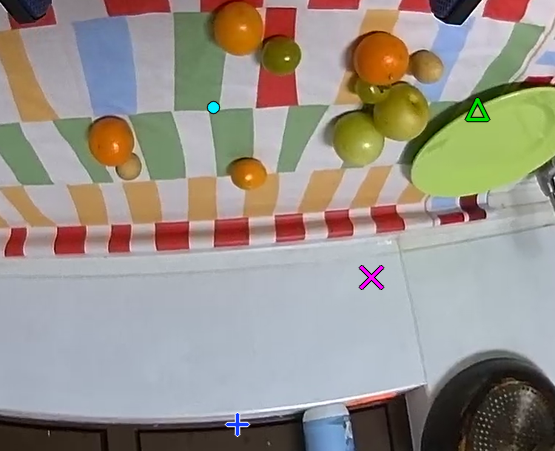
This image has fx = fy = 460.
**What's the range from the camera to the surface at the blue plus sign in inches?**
I'd say 22.3 in.

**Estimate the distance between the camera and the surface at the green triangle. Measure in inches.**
Depth: 15.6 in.

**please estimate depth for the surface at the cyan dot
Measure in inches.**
Its depth is about 14.6 in.

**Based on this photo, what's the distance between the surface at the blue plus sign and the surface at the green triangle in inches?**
My estimate is 18.7 in.

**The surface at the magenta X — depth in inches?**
That's 23.4 in.

